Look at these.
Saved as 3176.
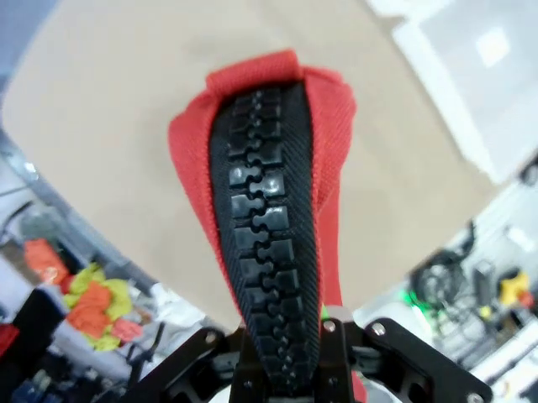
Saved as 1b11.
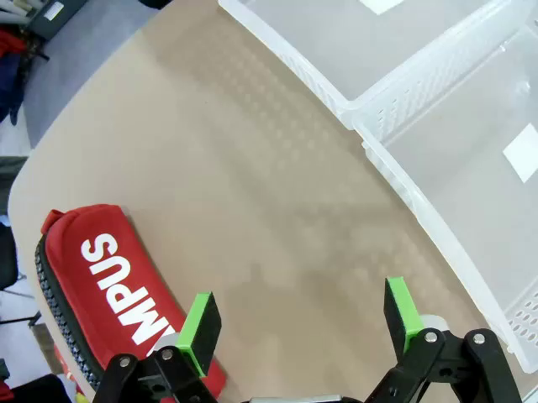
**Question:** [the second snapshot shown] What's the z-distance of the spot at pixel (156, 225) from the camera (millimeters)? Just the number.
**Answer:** 279

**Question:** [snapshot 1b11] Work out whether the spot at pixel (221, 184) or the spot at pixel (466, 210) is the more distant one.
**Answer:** spot at pixel (221, 184)

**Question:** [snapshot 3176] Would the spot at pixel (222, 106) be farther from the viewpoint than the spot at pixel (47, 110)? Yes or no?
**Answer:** no

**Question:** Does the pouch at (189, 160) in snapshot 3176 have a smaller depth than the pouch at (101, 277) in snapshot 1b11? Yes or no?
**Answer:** yes

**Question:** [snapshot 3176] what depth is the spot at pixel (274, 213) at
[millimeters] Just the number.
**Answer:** 71

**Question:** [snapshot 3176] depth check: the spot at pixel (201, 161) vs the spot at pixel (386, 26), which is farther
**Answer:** spot at pixel (386, 26)

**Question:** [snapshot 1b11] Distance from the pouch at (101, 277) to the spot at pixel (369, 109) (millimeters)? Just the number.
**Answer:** 242

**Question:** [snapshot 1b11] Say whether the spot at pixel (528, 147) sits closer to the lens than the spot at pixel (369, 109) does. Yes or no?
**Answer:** no

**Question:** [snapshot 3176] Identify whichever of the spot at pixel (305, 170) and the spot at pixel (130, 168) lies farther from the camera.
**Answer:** spot at pixel (130, 168)

